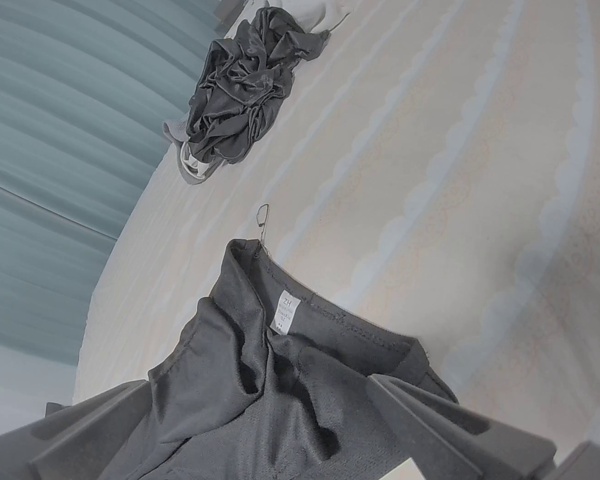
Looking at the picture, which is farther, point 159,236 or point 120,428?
point 159,236

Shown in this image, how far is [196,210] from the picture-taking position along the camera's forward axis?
37.9cm

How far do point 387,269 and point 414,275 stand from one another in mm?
17

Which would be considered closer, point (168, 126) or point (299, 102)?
point (299, 102)

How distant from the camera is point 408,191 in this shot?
156 mm

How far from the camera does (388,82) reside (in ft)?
0.70

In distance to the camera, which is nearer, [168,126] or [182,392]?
[182,392]

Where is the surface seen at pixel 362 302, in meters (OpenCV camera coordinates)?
(0.039, 0.038, 0.144)

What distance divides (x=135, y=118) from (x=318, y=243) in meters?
1.55

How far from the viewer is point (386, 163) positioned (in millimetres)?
177

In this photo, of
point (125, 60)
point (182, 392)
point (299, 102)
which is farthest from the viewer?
point (125, 60)

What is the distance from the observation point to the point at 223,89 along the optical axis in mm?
339

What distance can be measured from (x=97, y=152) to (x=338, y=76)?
1.53 m

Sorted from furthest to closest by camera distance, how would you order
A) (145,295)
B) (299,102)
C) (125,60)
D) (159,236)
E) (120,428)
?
(125,60) > (159,236) > (145,295) > (299,102) > (120,428)

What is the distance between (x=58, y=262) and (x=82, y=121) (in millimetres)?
1033

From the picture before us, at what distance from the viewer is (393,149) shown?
7.04 inches

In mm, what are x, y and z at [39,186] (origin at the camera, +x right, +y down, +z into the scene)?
(-1588, -395, 917)

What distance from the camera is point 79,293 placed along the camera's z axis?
133.9 centimetres

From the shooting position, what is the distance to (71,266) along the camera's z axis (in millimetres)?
1228

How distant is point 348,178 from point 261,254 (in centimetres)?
10.1

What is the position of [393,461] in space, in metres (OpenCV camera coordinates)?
(0.052, 0.105, 0.086)

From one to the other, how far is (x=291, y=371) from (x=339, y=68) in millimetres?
351

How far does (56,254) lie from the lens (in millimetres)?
1129
